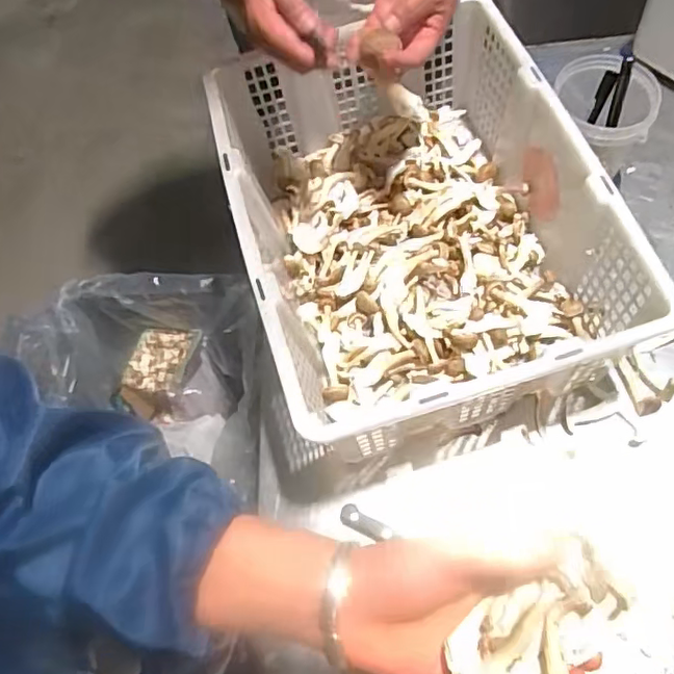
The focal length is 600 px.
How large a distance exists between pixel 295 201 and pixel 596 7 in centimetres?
112.0

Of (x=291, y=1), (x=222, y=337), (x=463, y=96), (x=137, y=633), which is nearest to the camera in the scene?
(x=137, y=633)

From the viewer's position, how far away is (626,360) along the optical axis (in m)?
0.63

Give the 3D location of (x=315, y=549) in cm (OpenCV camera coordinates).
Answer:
(-1.1, 11.6, 32.9)

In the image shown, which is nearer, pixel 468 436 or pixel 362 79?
pixel 468 436

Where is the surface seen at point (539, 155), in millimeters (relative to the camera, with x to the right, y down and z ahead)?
(248, -222, 713)

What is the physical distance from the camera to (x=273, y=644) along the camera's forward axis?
0.57 metres

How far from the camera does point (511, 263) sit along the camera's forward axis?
27.93 inches

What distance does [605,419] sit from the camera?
2.057ft

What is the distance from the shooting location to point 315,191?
747 mm

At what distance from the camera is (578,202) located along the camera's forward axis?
2.102 ft

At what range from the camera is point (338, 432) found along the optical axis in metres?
0.49

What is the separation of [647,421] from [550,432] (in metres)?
0.10

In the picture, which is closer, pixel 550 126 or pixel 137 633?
pixel 137 633

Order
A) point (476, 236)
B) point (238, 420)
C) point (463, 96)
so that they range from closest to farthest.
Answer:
point (476, 236)
point (463, 96)
point (238, 420)

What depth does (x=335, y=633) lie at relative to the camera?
307 mm

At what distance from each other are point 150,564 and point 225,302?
29.97 inches

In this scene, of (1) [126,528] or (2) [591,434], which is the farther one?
(2) [591,434]

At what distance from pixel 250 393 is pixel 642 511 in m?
0.57

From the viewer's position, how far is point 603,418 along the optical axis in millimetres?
627

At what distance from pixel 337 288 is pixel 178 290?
0.45 meters

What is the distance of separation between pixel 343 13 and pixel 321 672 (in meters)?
0.77

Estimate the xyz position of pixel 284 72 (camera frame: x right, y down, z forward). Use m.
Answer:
(-0.064, -0.331, 0.755)
